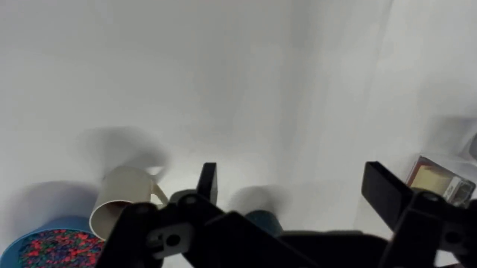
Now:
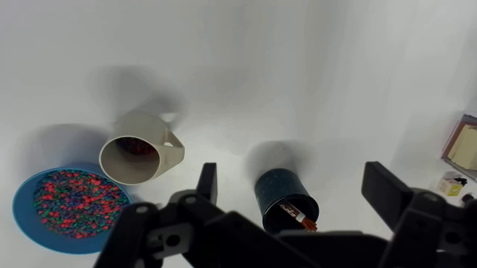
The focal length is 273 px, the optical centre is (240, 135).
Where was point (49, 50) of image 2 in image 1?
[40, 116]
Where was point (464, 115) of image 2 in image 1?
[420, 157]
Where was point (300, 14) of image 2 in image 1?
[273, 79]
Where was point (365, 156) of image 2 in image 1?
[338, 195]
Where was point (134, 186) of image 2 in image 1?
hidden
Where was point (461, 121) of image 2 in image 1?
[417, 162]
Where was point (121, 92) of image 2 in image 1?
[108, 150]
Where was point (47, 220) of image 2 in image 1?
out of view
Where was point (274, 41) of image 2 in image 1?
[251, 101]
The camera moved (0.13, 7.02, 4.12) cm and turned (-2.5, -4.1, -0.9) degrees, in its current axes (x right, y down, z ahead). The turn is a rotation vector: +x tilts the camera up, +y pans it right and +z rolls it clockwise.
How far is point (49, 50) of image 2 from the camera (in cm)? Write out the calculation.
Same point in image 1: (40, 116)
Lens distortion: small
With the camera's turn undone = (40, 116) rotated by (2.5, 4.1, 0.9) degrees = (68, 102)
Disparity in y = 102 - 50 = 52 px
Pixels from centre = 102 - 135 = -33 px
Depth = (focal length × move down - pixels from centre × move ahead) / disparity = (273 × 7.02 - (-33) × 4.12) / 52 = (1916.46 - (-135.96)) / 52 = 2052.42 / 52 = 39.5 cm
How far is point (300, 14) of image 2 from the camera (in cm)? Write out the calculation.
Same point in image 1: (273, 79)
Lens distortion: small
With the camera's turn undone = (273, 79) rotated by (2.5, 4.1, 0.9) degrees = (294, 66)
Disparity in y = 66 - 14 = 52 px
Pixels from centre = 66 - 135 = -69 px
Depth = (focal length × move down - pixels from centre × move ahead) / disparity = (273 × 7.02 - (-69) × 4.12) / 52 = (1916.46 - (-284.28)) / 52 = 2200.74 / 52 = 42.3 cm
